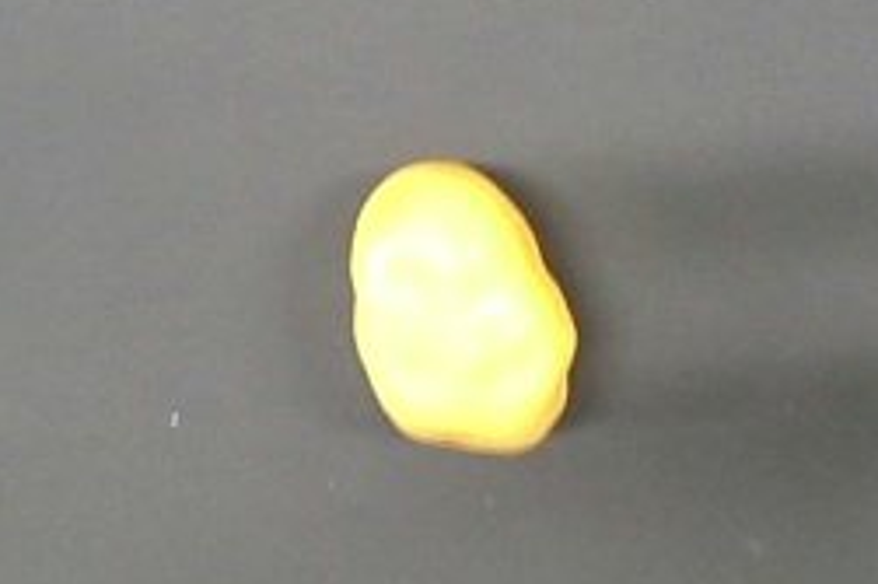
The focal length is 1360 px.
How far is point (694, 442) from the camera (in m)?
0.463
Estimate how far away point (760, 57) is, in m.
0.430
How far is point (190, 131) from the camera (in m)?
0.440
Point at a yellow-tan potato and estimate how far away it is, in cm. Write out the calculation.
Position in the image: (456, 312)
Edge pixels: (463, 162), (463, 449)
Apparent size = 449 − 162 = 287 px
Physical size ≈ 9.0 cm
Distance = focal length × physical size ÷ apparent size = 1360 × 9.0 ÷ 287 = 42.6 cm
